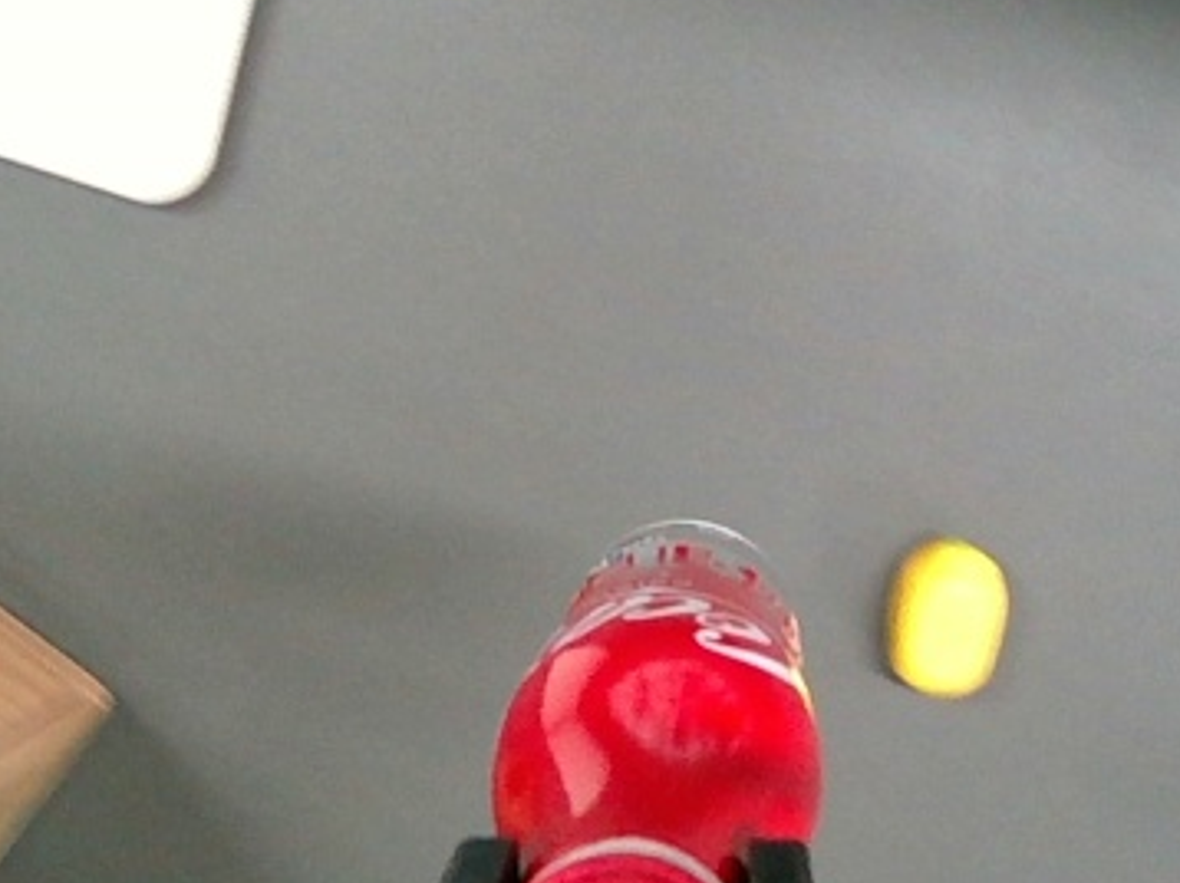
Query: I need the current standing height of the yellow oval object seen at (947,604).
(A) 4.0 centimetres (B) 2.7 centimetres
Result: A
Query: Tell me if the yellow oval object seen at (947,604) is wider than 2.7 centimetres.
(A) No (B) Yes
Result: B
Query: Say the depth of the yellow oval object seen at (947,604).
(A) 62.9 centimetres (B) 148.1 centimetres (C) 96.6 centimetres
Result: A
